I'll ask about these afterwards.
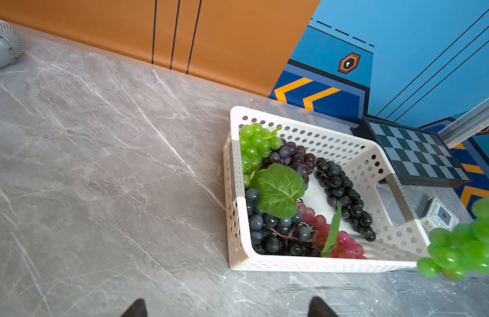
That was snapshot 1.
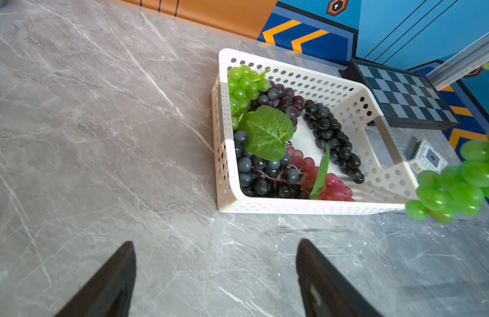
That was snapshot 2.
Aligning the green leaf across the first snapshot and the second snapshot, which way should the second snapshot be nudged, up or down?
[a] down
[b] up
a
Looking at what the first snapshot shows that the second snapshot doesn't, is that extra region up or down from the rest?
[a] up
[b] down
a
